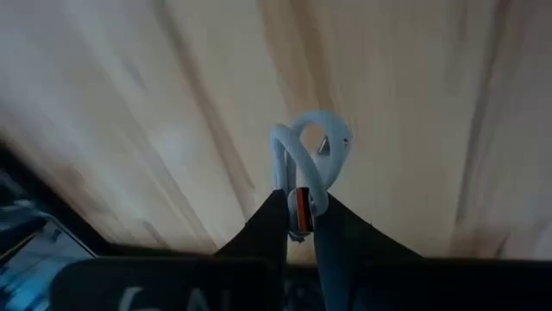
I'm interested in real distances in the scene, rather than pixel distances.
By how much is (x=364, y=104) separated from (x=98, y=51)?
159 mm

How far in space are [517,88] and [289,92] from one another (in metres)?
0.103

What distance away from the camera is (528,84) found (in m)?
0.119

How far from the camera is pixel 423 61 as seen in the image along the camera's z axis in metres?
0.125

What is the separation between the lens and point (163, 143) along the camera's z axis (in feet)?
0.668

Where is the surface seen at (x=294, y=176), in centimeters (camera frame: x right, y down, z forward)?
(0.6, 0.7, 10.2)

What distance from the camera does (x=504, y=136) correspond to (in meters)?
0.135

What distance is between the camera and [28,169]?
0.281 m

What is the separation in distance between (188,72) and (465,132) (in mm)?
152

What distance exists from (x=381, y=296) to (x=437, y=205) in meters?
0.146

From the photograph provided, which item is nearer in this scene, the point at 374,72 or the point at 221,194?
the point at 374,72

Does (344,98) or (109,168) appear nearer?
(344,98)

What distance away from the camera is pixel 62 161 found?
255mm

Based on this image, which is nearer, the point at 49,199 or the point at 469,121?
the point at 469,121

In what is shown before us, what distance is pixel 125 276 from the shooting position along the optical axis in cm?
3.4

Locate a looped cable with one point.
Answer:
[308, 160]

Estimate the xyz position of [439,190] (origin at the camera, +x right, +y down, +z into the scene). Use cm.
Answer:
(9.7, 1.9, 16.6)

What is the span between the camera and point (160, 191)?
244 millimetres
